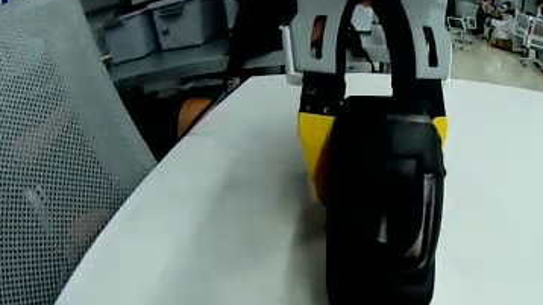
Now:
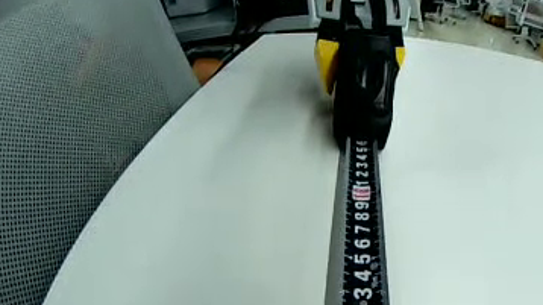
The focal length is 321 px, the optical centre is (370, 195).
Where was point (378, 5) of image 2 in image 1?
[401, 43]
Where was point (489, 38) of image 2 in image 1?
[496, 63]
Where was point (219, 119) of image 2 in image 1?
[164, 234]
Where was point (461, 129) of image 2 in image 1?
[533, 245]
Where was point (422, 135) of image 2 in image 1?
[481, 271]
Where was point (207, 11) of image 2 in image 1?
[202, 43]
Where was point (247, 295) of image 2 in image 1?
out of view
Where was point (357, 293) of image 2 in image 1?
out of view
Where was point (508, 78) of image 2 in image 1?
out of view
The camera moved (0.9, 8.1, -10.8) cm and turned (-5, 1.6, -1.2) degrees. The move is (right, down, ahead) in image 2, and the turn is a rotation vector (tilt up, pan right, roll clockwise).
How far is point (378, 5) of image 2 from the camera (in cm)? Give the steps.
In image 1: (401, 43)
Lens distortion: too large to triangulate
Estimated depth ≈ 27.0 cm
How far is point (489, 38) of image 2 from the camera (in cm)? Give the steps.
In image 1: (496, 63)
Lens distortion: too large to triangulate
Estimated depth ≈ 394.3 cm
